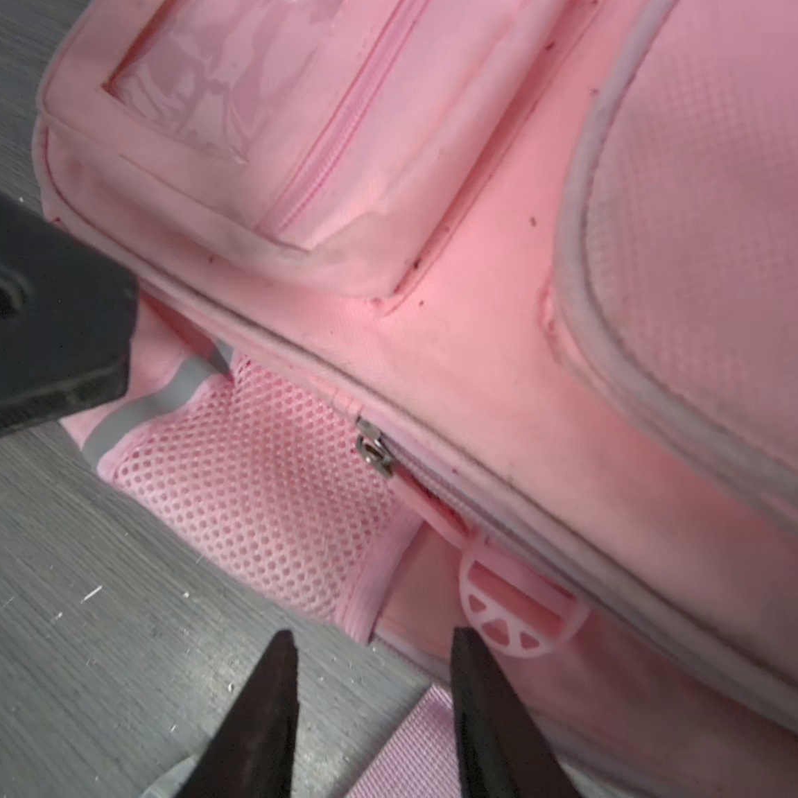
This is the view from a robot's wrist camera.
> Relative to the claw's center line in the wrist camera, how far up or down is the grey strip near (172, 397) (meters)? Answer in JSON. Use signs: + is down.
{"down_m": -0.023}
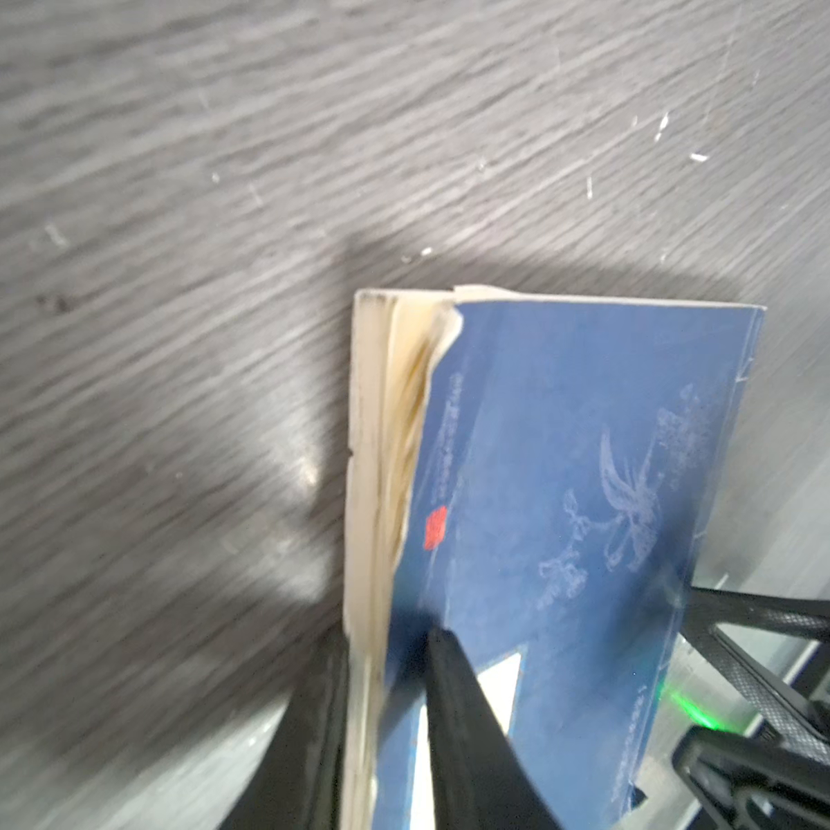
> Relative to the claw's center line in the wrist camera, how far up or down is the blue book (meters)? Answer in JSON. Use signs: + is down.
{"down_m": -0.040}
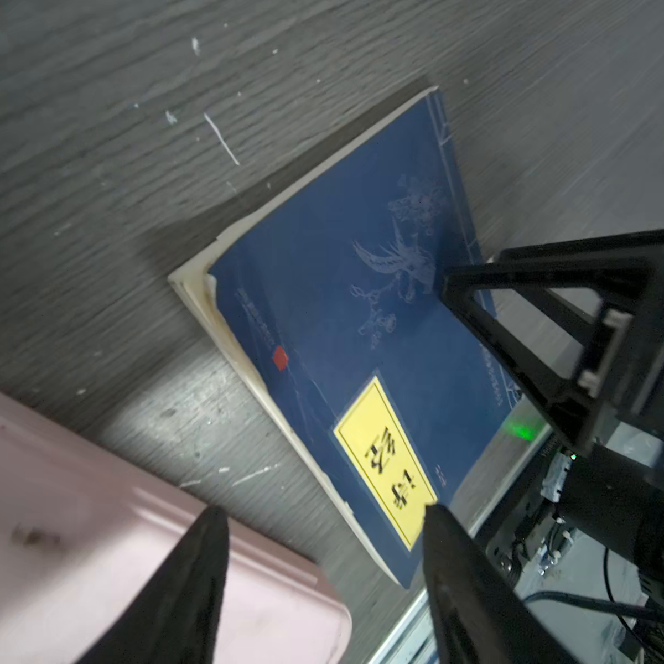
> Relative to the claw's center line in the wrist camera, how far up or down is the blue book (meters)? Answer in JSON. Use signs: + is down.
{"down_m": -0.035}
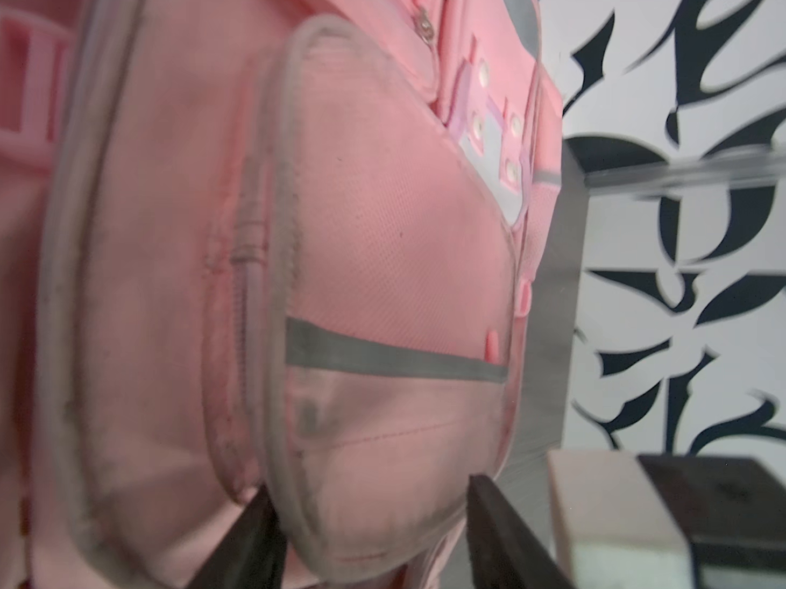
> Relative to the claw's center line in the wrist camera, how far up or down is the metal zip slider (meters)? Answer in JSON. Use signs: + is down.
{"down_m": -0.114}
